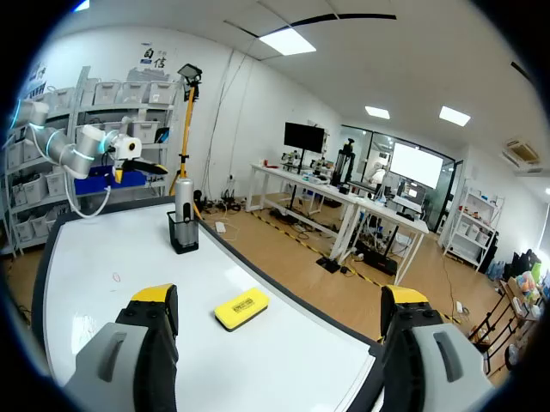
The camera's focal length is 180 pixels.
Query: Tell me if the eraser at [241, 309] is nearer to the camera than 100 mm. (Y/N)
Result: N
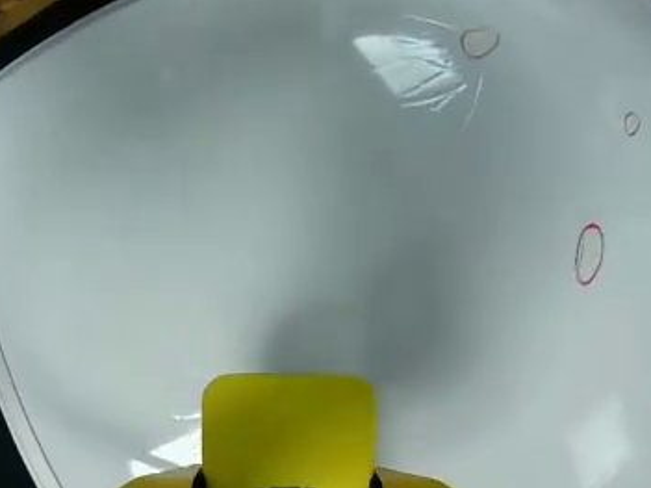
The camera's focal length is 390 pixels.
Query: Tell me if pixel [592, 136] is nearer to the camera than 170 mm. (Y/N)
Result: N
